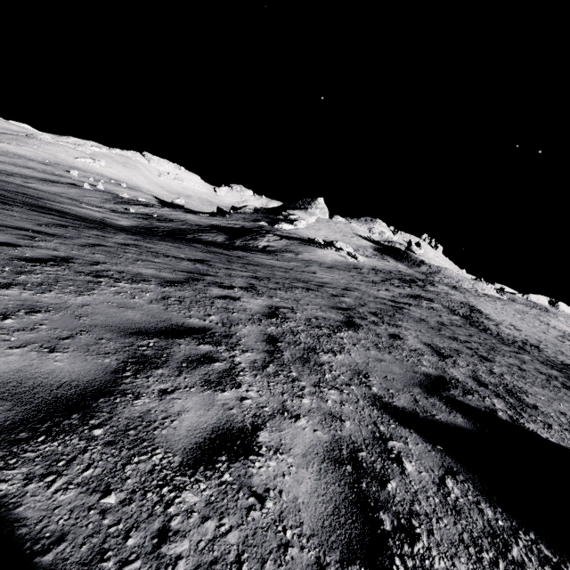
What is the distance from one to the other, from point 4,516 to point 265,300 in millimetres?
5566

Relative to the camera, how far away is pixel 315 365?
3.94 metres

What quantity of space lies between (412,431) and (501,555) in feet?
3.85

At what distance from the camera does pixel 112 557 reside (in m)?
1.26

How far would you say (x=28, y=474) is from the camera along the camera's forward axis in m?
1.50

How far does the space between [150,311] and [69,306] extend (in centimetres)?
93

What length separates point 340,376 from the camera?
3.84 metres

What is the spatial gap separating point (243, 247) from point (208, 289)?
22897 millimetres

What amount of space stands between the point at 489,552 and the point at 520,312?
121ft

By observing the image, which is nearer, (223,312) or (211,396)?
(211,396)

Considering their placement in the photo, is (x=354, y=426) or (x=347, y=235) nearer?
(x=354, y=426)

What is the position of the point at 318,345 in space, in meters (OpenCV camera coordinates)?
(0.56, 1.01, 4.79)

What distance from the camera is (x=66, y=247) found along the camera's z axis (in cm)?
618

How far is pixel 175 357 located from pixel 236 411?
99cm

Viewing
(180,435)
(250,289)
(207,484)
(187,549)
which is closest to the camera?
(187,549)

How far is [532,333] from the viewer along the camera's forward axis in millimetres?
20094

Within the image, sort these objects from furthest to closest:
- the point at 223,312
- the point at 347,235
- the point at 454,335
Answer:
the point at 347,235 > the point at 454,335 > the point at 223,312

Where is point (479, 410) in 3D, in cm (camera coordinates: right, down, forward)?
(277, 178, 406)

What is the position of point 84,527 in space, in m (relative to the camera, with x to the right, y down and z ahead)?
(-0.95, 1.14, 1.34)

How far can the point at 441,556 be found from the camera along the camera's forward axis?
173 centimetres

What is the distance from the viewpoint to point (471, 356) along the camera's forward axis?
24.6ft

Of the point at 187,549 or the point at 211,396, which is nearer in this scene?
the point at 187,549

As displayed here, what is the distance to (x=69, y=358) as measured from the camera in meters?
2.52
